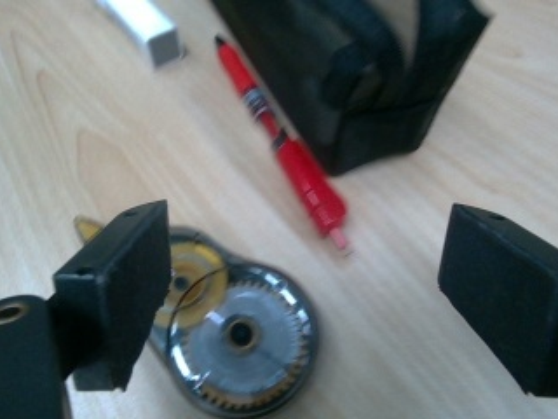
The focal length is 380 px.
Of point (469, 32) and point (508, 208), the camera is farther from point (508, 208).
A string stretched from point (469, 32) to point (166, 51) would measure 0.150 meters.
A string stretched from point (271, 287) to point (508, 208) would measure 0.108 meters.
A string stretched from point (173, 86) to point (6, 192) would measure 0.095 meters.
